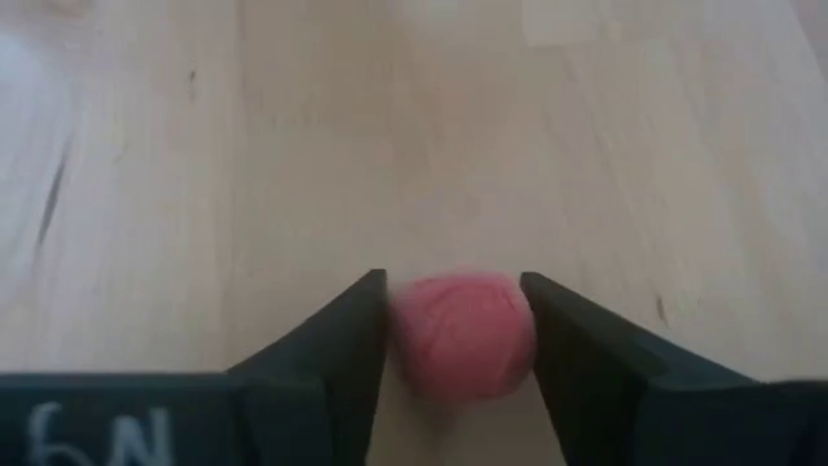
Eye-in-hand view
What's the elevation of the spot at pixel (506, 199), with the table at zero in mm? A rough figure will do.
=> Around 0 millimetres.
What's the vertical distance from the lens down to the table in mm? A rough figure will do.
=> Around 109 millimetres.
